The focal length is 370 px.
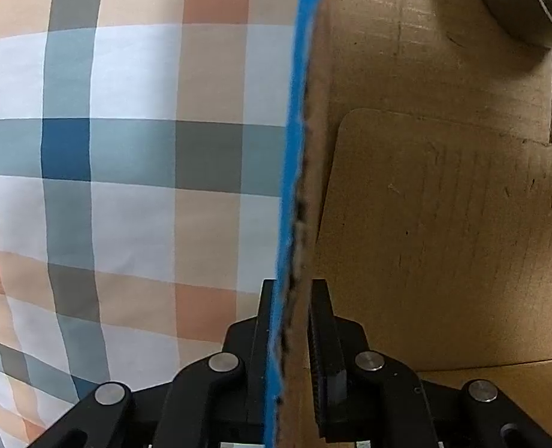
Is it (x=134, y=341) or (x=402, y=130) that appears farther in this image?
(x=134, y=341)

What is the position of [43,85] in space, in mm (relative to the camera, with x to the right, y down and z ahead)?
(-120, -68, 151)

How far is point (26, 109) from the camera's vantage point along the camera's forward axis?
0.15 m

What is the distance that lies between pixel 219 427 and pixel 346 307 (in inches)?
4.35

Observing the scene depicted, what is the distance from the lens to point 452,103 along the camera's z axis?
0.478 feet

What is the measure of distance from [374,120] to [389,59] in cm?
2.8

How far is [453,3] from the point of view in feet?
0.44

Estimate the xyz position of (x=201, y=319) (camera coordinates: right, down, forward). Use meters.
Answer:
(-0.037, 0.048, 0.177)

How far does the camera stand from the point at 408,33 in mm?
138

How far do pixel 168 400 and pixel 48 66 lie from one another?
169mm

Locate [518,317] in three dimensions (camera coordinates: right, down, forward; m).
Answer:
(0.133, 0.055, 0.168)

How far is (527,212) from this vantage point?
0.508ft

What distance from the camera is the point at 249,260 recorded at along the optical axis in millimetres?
169

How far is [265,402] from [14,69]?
19.9 centimetres

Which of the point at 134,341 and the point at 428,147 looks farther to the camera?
the point at 134,341

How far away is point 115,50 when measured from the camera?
147 millimetres

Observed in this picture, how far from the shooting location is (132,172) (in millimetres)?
161

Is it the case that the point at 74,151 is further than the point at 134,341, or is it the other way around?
the point at 134,341

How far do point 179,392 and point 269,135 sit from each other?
114mm

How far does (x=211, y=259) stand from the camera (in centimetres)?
16.9

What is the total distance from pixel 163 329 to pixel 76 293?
53 millimetres
